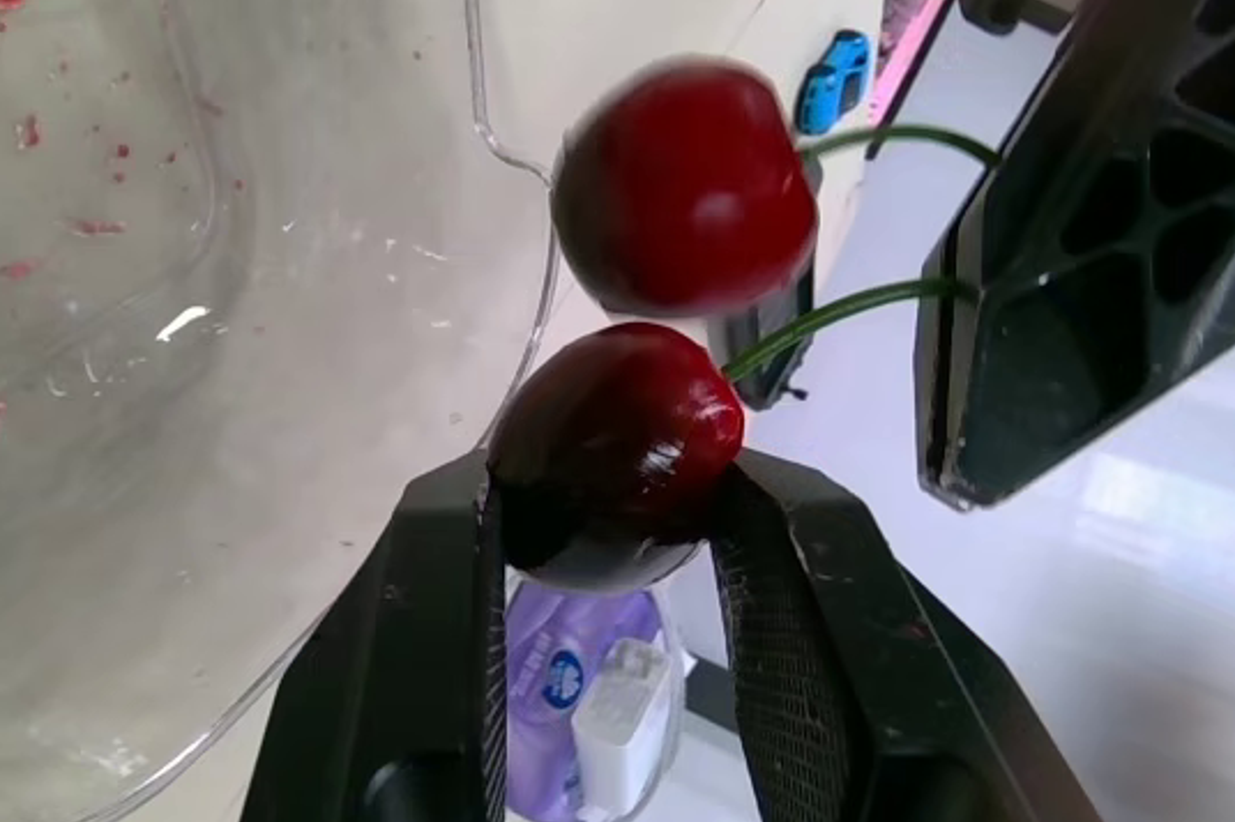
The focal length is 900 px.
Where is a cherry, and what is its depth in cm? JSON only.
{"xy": [685, 203], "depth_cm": 9.0}
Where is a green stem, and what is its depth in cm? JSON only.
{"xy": [925, 286], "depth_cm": 9.6}
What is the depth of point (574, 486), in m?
0.09
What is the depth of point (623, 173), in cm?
9.1
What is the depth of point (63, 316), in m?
0.17
